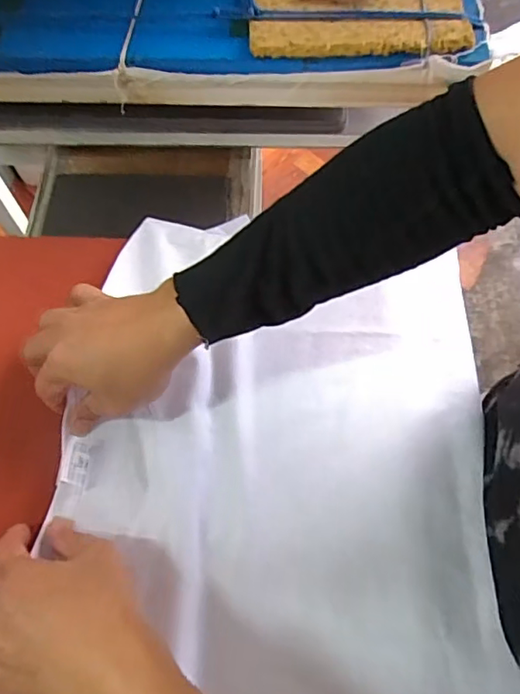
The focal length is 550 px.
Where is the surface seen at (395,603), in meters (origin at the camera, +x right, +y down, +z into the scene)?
(0.089, 0.167, 0.411)

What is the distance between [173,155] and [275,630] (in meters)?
0.51

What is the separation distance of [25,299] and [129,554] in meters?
0.22

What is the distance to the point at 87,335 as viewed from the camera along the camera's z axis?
14.52 inches

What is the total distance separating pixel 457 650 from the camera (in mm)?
404

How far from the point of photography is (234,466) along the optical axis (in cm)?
42.8

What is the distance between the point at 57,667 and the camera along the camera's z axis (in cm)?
31.1

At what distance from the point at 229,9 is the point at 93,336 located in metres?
0.31

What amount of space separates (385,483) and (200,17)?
0.41 meters

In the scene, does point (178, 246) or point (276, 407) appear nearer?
point (276, 407)

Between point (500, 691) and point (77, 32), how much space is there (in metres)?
0.59

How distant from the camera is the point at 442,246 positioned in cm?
34.2

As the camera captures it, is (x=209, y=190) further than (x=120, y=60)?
Yes

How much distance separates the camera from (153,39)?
1.449 feet

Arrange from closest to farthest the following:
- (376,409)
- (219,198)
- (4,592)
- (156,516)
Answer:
(4,592) → (156,516) → (376,409) → (219,198)

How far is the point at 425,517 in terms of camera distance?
0.43 m

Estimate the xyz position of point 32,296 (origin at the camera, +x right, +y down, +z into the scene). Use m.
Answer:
(-0.198, -0.047, 0.466)

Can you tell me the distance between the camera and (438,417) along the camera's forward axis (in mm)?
460

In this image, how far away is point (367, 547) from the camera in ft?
1.38

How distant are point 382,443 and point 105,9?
43.9 centimetres

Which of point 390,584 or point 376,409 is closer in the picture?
point 390,584

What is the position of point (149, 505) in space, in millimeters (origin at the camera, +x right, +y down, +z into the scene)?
(-81, 108, 413)

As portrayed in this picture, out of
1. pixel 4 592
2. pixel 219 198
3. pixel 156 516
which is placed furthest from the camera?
pixel 219 198
